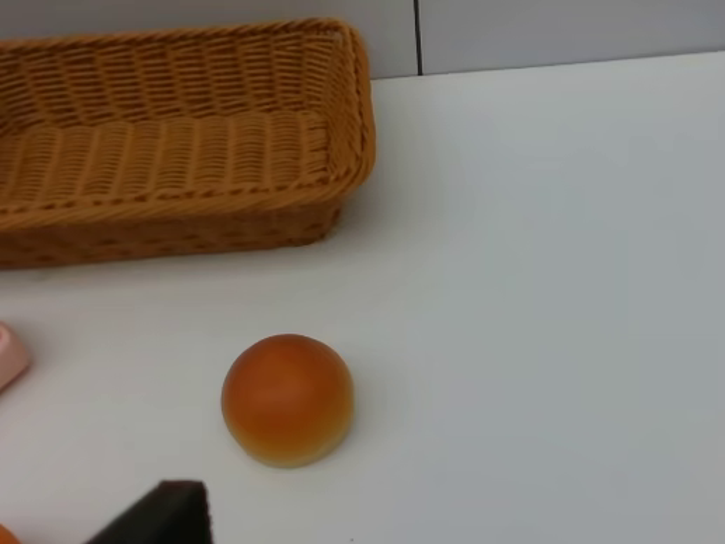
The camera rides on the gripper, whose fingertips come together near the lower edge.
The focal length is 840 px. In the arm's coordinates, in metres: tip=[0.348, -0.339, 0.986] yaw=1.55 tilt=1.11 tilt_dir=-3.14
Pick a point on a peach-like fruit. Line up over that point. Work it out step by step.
Peach-like fruit: pixel (288, 400)
Where the gripper would land: below the picture
Gap right in the picture ≈ -0.091 m
Gap up in the picture ≈ 0.179 m
Picture right, in the arm's axes = (cos(yaw), sin(yaw)) = (cos(1.55), sin(1.55)) = (0.021, 1.000)
Picture up, in the arm's axes = (-sin(yaw), cos(yaw)) = (-1.000, 0.021)
Move = gap right × picture right + gap up × picture up = -0.091 × (0.021, 1.000) + 0.179 × (-1.000, 0.021) = (-0.181, -0.087) m
Target = tip + move = (0.348, -0.339) + (-0.181, -0.087) = (0.167, -0.426) m
Distance to move = √((-0.181)² + (-0.087)²) = 0.201 m
Lined up already (within 0.02 m)? 0.201 ≥ 0.02, so no
